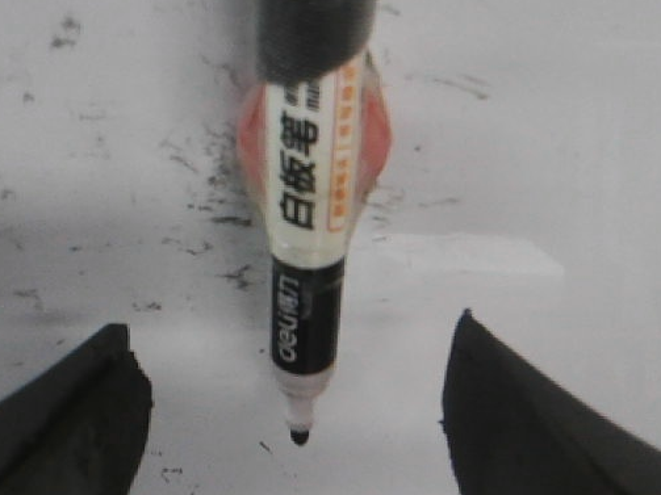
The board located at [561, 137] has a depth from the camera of 13.2 cm.
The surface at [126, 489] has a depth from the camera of 10.6 cm.
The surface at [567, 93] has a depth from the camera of 12.7 cm.
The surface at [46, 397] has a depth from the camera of 8.3 cm.
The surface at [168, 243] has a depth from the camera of 14.5 cm.
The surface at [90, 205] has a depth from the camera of 13.8 cm.
